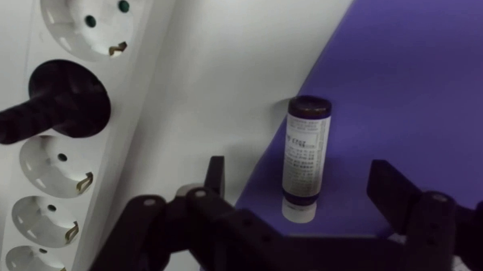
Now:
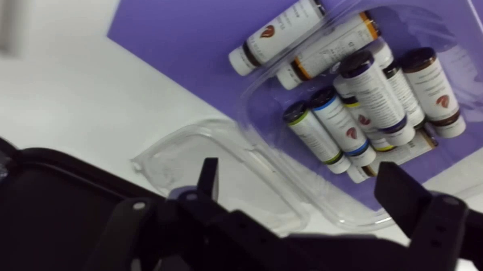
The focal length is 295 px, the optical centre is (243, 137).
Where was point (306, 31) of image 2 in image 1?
hidden
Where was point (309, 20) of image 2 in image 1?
hidden
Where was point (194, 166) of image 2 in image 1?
out of view
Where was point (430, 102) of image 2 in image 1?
out of view
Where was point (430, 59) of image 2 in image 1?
out of view
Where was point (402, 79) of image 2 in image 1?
out of view
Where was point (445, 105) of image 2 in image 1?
out of view
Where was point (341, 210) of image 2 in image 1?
out of view
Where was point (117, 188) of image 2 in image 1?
out of view
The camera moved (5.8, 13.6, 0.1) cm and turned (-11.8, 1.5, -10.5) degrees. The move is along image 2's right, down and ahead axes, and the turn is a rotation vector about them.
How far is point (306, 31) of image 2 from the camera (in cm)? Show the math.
Same point in image 1: hidden, so can't triangulate
Depth: about 21.2 cm
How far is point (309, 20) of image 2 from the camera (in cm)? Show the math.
Same point in image 1: hidden, so can't triangulate
Depth: about 20.6 cm
